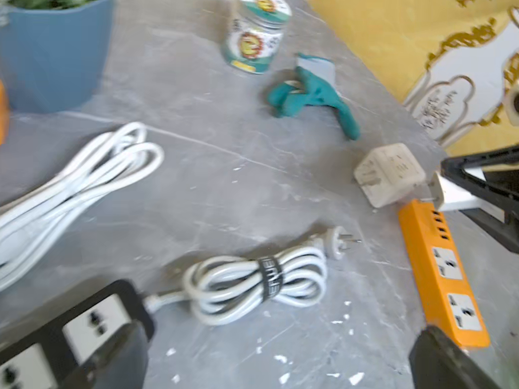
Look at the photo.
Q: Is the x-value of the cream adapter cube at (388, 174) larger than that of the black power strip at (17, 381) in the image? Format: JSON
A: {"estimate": "yes"}
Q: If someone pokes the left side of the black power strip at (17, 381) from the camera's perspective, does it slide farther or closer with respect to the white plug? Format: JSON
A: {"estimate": "closer"}
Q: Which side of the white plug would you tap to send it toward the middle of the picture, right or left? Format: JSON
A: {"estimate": "right"}
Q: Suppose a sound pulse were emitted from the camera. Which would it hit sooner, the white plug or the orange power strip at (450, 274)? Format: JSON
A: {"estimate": "the white plug"}
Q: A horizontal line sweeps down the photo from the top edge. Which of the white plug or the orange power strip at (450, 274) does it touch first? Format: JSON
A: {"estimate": "the white plug"}
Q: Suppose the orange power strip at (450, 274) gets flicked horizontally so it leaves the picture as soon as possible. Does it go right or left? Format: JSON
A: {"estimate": "right"}
